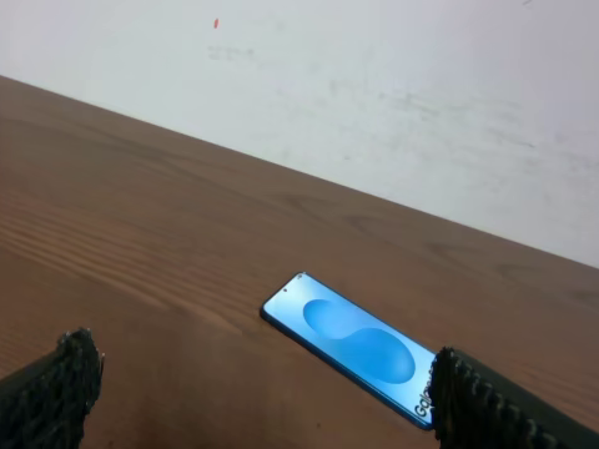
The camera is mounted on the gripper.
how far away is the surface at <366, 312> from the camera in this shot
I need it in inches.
Estimated at 14.8 inches.

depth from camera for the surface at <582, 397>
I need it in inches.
Somewhere near 15.1 inches.

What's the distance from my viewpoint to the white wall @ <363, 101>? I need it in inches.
Approximately 22.2 inches.

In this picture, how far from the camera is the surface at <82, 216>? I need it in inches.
It's about 14.9 inches away.

